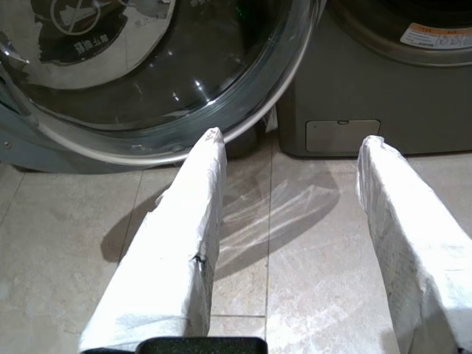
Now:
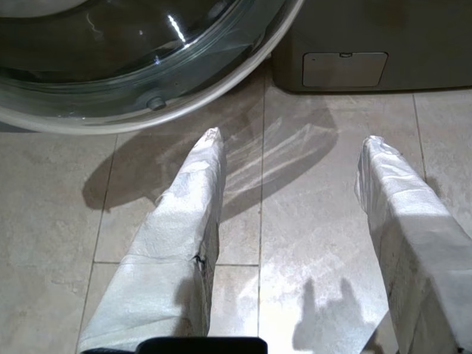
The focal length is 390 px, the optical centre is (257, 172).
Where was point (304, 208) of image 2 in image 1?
[308, 261]
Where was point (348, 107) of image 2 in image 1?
[348, 170]
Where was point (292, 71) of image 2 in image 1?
[296, 137]
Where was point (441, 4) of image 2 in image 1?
[422, 78]
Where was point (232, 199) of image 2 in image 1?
[240, 253]
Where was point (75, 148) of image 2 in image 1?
[97, 205]
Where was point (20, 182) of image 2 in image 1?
[44, 236]
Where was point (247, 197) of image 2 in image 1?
[255, 251]
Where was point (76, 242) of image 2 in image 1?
[91, 292]
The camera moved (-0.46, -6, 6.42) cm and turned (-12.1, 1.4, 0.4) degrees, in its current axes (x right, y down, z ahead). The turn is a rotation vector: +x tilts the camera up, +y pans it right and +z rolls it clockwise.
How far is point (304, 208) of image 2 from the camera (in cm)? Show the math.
Same point in image 1: (308, 261)
Lens distortion: small
Corrected for the turn = (308, 261) rotated by (12.1, -1.4, -0.4) degrees = (297, 177)
Parallax in y = 177 − 208 = -31 px
Pixels from centre = 177 − 172 = 5 px
Depth = (focal length × move down − pixels from centre × move ahead) / parallax = (390 × (-6) − 5 × 6.42) / (-31) = (-2340 − 32.1) / (-31) = -2372.1 / (-31) = 76.5 cm
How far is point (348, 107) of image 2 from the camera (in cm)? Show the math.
Same point in image 1: (348, 170)
Lens distortion: small
Corrected for the turn = (348, 170) rotated by (12.1, -1.4, -0.4) degrees = (340, 86)
Parallax in y = 86 − 107 = -21 px
Pixels from centre = 86 − 172 = -86 px
Depth = (focal length × move down − pixels from centre × move ahead) / parallax = (390 × (-6) − (-86) × 6.42) / (-21) = (-2340 − (-552.12)) / (-21) = -1787.88 / (-21) = 85.1 cm
